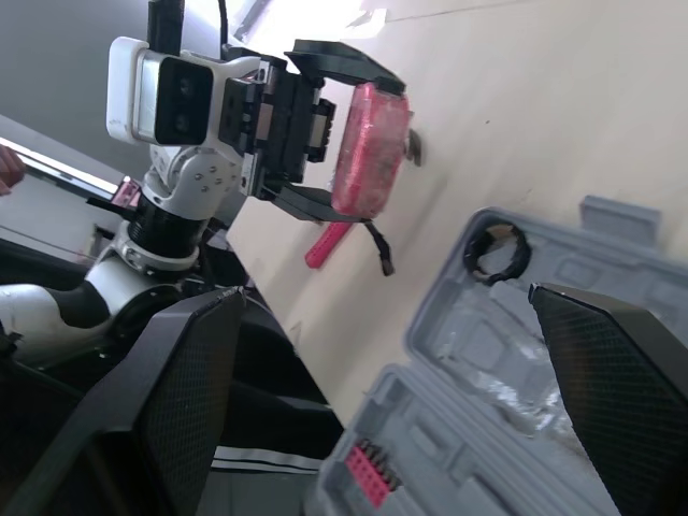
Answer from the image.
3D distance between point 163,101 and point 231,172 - 12.6 centimetres.
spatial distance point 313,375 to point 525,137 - 27.7 centimetres.
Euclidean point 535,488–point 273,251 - 43.7 centimetres.
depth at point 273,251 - 57.7 centimetres.
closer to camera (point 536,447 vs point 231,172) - Point 536,447.
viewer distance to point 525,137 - 31.6 centimetres.
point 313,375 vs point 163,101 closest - Point 163,101.
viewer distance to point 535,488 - 20.5 centimetres.
